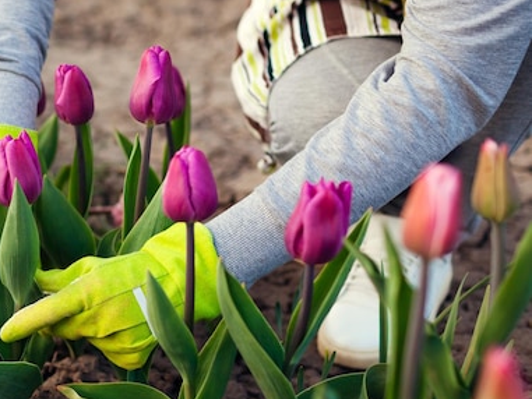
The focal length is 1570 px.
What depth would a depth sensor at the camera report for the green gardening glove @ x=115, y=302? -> 4.1 feet
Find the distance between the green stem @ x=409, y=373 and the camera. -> 3.5 feet
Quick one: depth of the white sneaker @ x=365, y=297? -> 5.1 feet
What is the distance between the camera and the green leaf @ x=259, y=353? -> 3.8 feet
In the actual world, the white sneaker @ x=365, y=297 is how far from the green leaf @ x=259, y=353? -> 1.4 feet
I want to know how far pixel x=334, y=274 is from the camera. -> 4.1 feet
